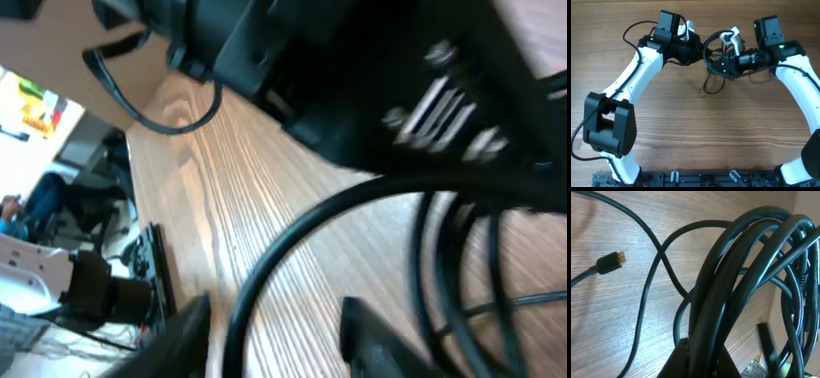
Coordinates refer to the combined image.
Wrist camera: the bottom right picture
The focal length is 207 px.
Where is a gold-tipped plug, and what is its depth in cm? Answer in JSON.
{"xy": [614, 259], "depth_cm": 21.1}
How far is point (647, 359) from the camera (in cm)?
31.5
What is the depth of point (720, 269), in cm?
8.4
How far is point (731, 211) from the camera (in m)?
0.408
